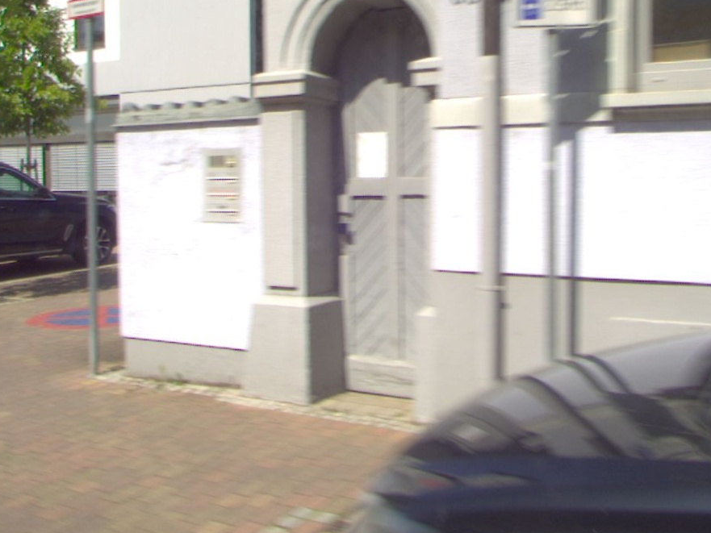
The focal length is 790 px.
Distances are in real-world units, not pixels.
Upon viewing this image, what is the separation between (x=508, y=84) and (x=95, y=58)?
20.3 m

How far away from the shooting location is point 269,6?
534cm

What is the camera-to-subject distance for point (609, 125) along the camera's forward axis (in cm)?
414

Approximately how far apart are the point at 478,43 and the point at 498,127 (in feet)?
1.70

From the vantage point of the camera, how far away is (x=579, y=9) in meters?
4.14

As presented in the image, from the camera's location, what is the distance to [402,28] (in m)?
5.21

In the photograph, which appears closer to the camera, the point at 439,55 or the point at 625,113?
the point at 625,113

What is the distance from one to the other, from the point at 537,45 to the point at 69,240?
10467 millimetres

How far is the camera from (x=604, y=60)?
4.06m

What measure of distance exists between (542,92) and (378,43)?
145 cm

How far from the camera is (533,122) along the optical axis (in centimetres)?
435

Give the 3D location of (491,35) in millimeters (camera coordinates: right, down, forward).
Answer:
(750, -1215, 4228)

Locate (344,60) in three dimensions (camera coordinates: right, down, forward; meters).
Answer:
(-0.07, -1.38, 5.46)

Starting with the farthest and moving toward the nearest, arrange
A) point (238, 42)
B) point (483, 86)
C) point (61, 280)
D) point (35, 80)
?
1. point (238, 42)
2. point (35, 80)
3. point (61, 280)
4. point (483, 86)

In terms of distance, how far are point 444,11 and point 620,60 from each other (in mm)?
1086

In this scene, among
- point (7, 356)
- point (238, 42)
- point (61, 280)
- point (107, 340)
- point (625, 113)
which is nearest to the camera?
point (625, 113)

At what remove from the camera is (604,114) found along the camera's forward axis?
411cm

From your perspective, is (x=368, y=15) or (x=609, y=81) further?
(x=368, y=15)

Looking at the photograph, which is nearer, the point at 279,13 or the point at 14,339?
the point at 279,13

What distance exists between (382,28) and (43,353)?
391cm

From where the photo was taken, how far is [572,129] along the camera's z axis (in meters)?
4.23

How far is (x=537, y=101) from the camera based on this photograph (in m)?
4.27

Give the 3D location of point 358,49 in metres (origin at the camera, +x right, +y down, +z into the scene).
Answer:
(0.03, -1.45, 5.42)
